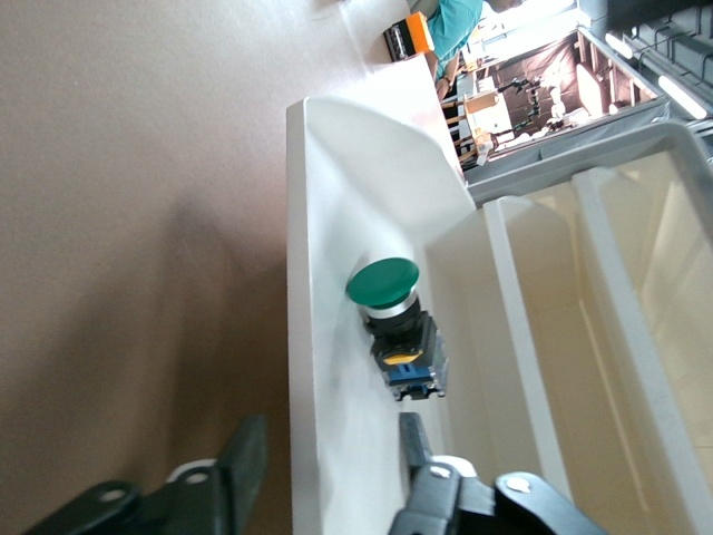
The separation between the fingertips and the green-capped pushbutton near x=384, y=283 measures 88 mm.
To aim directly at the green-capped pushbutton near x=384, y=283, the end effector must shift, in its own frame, up.
